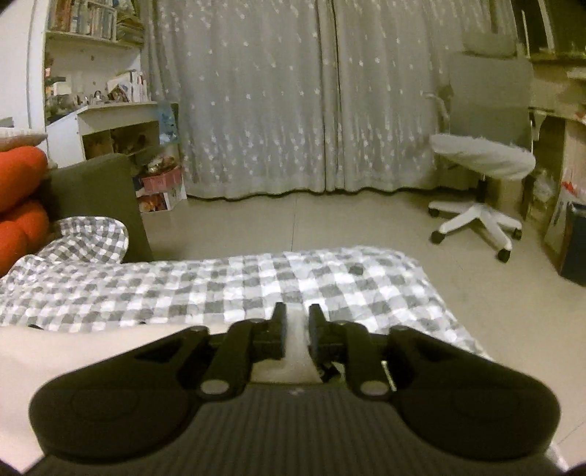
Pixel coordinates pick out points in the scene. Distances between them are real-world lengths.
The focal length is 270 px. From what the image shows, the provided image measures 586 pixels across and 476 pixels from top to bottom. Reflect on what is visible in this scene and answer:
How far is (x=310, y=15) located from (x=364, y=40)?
365mm

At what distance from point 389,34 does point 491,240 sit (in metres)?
1.345

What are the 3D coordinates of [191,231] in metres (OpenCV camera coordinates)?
(-0.558, -0.067, 1.403)

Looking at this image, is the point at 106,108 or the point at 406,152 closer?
the point at 106,108

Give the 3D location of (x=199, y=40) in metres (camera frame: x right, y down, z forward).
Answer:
(-0.611, -1.297, 1.306)

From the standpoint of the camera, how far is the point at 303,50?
134.6cm

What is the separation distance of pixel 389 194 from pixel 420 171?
0.273 metres

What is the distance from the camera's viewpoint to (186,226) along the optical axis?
1461 mm

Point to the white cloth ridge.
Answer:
[295,342]

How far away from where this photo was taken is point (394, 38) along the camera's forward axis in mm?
1252

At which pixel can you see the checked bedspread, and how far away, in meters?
[227,289], 0.246 meters

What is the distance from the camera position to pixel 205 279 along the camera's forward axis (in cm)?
26.9

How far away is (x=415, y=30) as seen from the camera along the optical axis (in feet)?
3.956

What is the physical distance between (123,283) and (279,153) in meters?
1.520

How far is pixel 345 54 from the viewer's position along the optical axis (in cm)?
131.3

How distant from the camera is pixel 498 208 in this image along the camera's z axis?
1.401m

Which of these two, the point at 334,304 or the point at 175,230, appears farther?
the point at 175,230

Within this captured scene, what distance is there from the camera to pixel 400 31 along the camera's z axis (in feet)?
4.021

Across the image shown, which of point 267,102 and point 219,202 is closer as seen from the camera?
point 267,102
